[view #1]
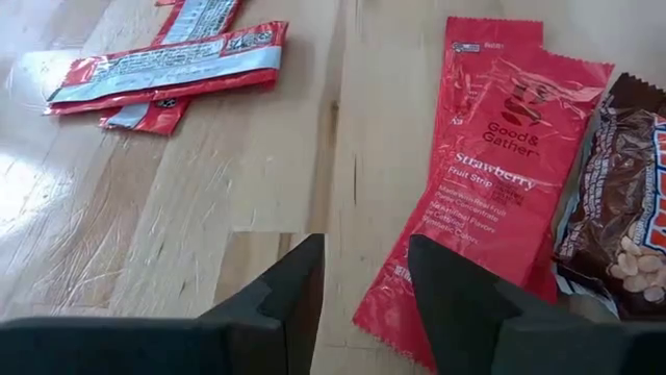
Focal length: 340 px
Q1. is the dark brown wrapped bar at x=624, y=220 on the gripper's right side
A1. Yep

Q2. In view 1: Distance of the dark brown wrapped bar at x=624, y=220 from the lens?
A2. 0.110 meters

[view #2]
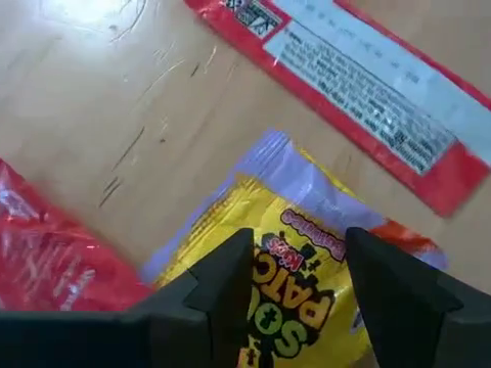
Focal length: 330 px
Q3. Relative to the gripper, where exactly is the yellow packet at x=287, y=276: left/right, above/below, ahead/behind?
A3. 0.004 meters to the left, then 0.009 meters down, then 0.004 meters back

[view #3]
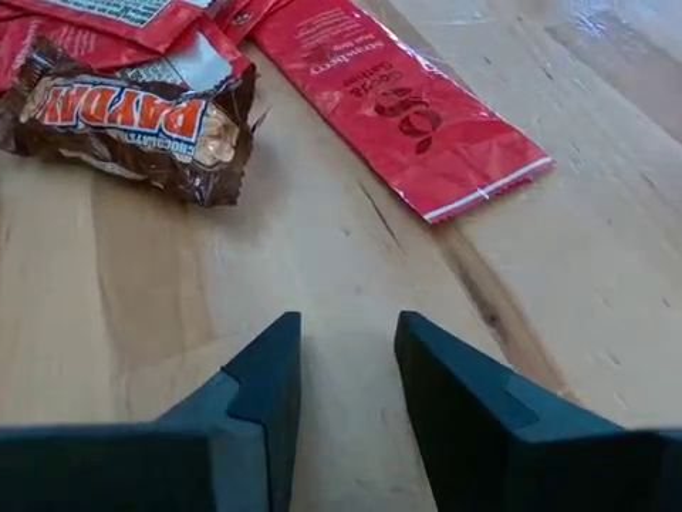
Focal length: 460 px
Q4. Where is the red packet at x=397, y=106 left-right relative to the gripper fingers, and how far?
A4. 0.016 meters to the right

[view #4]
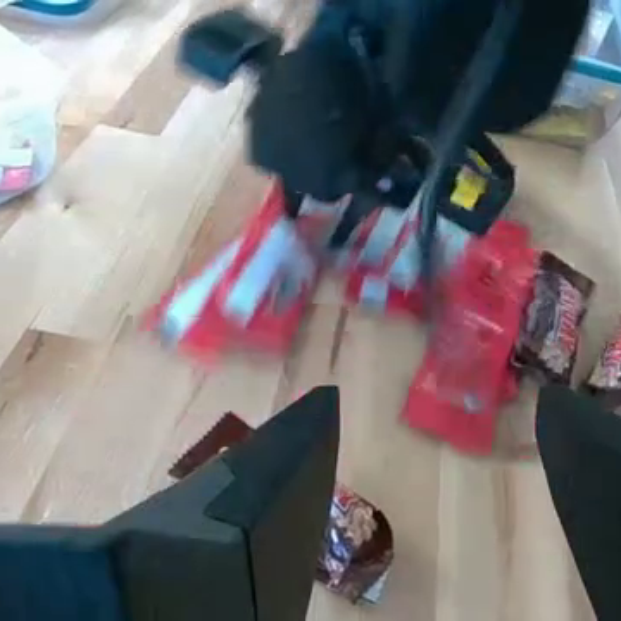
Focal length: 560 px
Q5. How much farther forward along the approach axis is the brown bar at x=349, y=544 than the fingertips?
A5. 0.082 meters

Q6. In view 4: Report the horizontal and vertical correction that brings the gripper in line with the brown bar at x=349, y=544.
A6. 0.025 meters to the left, then 0.107 meters down

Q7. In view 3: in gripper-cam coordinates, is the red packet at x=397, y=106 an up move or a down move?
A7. Up

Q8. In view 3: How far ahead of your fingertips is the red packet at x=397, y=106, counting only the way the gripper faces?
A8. 0.064 meters

